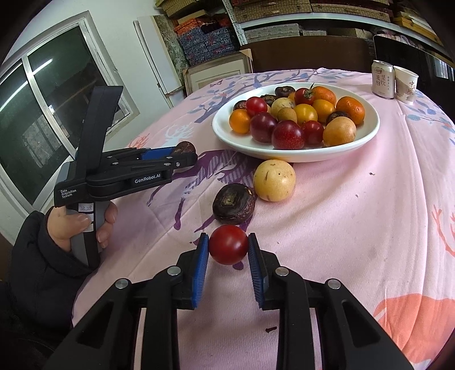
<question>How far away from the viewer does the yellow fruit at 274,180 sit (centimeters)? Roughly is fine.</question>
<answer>15 centimeters</answer>
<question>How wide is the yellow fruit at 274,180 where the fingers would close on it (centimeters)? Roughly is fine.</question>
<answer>4 centimeters</answer>
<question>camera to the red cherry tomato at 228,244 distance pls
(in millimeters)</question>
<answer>111 millimeters</answer>
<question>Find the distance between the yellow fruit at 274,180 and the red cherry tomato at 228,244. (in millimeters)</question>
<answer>71 millimeters</answer>
